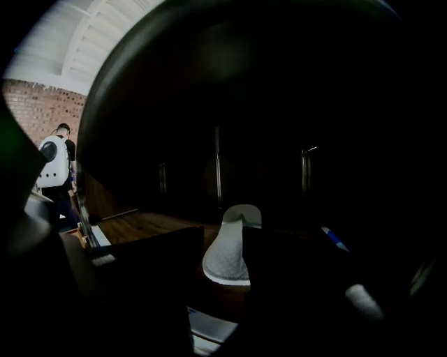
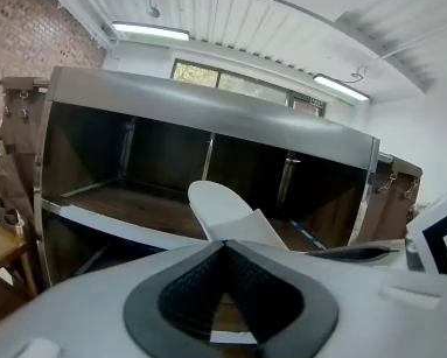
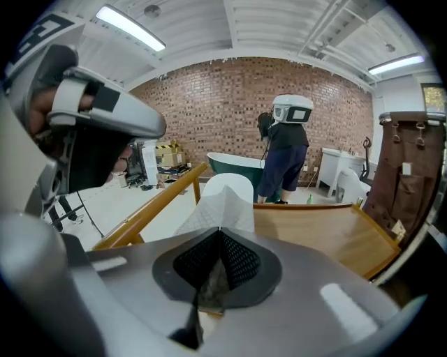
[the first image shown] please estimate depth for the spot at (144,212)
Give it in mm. About 380 millimetres.
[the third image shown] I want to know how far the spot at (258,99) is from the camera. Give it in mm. About 1497 millimetres.
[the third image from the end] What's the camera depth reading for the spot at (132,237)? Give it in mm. About 205 millimetres.
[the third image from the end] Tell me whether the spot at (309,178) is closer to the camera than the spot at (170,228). Nope.
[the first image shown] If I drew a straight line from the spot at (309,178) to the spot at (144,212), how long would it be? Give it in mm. About 687 millimetres.
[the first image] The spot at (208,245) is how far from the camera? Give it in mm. About 201 millimetres.
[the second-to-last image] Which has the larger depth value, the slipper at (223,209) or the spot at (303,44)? The spot at (303,44).
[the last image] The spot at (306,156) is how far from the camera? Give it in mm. About 1643 millimetres.
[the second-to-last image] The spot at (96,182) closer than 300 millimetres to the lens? Nope.
